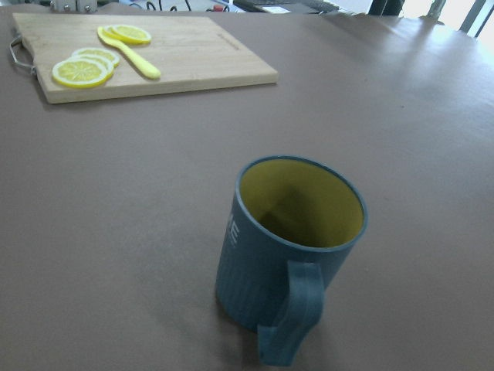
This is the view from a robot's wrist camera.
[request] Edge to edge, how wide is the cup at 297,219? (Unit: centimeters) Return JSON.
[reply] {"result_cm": 6.9}
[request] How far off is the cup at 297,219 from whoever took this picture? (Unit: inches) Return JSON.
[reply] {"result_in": 10.5}
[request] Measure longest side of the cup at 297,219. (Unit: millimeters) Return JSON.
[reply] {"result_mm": 121}
